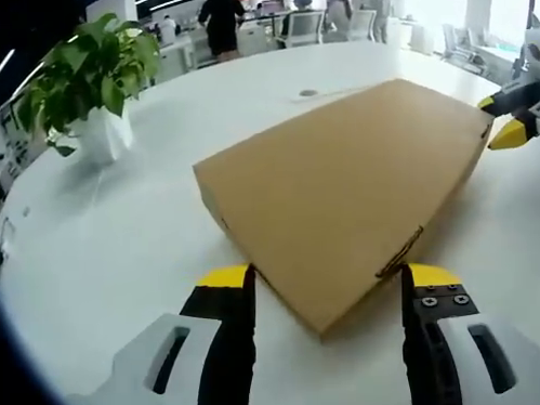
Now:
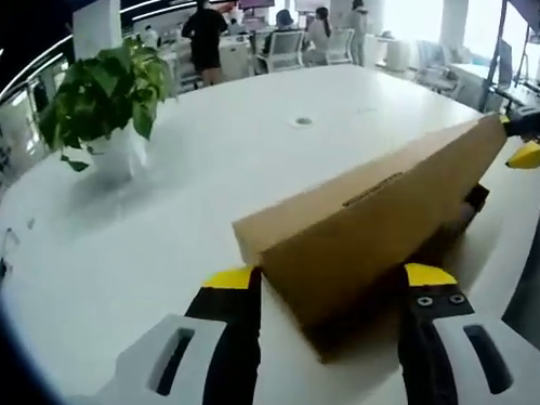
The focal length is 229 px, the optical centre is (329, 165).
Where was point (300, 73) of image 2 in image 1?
[313, 48]
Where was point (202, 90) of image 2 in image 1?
[207, 69]
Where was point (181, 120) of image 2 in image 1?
[180, 99]
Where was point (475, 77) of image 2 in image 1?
[502, 61]
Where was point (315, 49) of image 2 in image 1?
[336, 31]
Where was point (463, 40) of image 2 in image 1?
[489, 24]
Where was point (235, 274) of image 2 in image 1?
on the gripper
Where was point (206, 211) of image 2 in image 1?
[172, 197]
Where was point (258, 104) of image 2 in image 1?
[260, 78]
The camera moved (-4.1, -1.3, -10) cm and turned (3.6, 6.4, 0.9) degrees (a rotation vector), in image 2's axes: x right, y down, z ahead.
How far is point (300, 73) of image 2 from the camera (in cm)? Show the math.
Same point in image 1: (313, 48)
Lens distortion: too large to triangulate
Depth ≈ 107.0 cm
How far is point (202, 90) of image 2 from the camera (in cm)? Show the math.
Same point in image 1: (207, 69)
Lens distortion: too large to triangulate
Depth ≈ 86.4 cm
